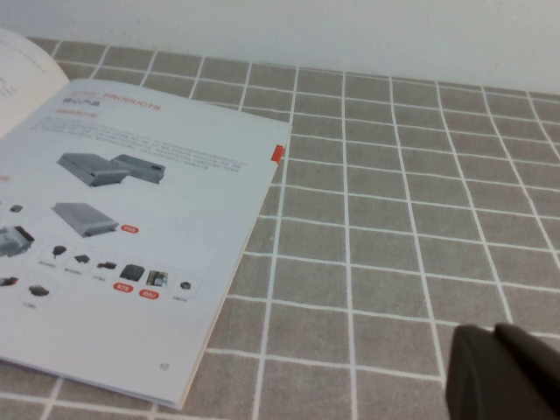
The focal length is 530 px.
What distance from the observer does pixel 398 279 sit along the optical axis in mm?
342

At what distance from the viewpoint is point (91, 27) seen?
1.806ft

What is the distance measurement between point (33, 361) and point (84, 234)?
3.69 inches

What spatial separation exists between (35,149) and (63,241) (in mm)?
111

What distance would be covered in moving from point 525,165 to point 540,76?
0.150 meters

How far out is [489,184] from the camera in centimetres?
43.7

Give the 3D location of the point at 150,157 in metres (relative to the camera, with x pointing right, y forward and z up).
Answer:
(-0.100, 0.414, 0.050)

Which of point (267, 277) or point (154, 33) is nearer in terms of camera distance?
point (267, 277)

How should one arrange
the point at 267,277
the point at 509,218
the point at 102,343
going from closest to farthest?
1. the point at 102,343
2. the point at 267,277
3. the point at 509,218

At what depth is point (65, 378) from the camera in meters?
0.265

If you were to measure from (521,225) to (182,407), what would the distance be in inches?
11.05

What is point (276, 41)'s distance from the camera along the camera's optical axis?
0.547 metres

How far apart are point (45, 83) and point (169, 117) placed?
11.3 cm

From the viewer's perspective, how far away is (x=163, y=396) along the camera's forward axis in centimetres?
26.2

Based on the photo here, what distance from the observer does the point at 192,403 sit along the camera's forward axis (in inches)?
10.32

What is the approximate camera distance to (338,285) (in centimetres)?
33.2

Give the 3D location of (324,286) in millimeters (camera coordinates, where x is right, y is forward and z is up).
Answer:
(29, 330, -41)

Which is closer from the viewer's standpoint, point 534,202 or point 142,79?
point 534,202

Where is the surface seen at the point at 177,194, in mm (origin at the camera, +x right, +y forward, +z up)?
(-73, 382, 19)

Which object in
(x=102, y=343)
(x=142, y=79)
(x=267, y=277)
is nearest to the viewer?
(x=102, y=343)

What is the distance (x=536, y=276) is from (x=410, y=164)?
0.451 feet

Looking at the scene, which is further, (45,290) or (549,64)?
(549,64)

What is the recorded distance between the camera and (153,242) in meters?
0.342
